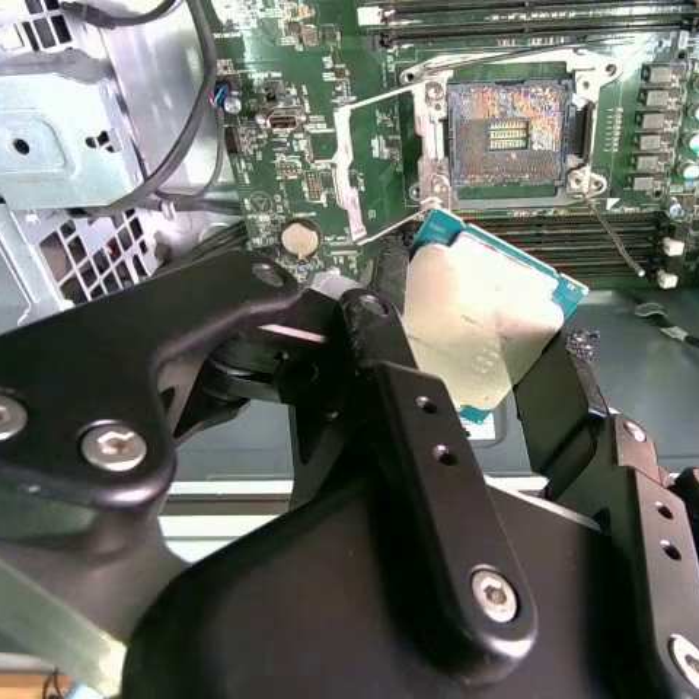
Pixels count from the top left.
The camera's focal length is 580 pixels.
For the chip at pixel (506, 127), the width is 2.2 in.
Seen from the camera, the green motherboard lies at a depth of 11.0 in.
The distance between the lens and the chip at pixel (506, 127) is 11.1 in.
